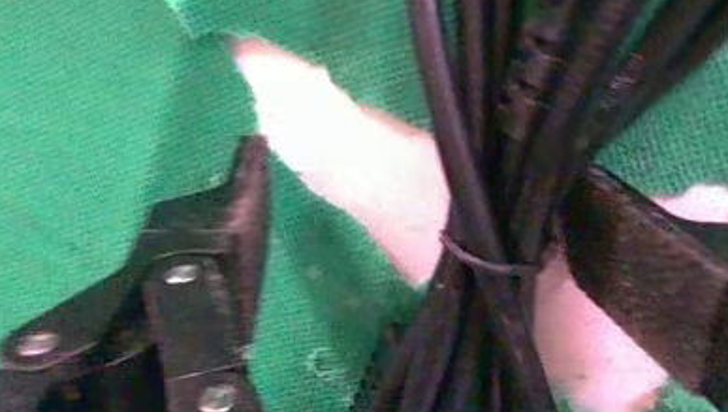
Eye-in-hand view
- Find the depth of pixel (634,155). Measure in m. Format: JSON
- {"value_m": 0.139}
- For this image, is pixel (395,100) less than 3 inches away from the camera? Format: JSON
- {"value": false}
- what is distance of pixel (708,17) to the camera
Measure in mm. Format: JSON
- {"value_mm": 116}
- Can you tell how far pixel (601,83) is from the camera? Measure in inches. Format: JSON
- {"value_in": 4.7}
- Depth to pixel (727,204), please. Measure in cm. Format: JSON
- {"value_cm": 13.8}
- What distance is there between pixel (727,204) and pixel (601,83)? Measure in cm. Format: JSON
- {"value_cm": 3.6}
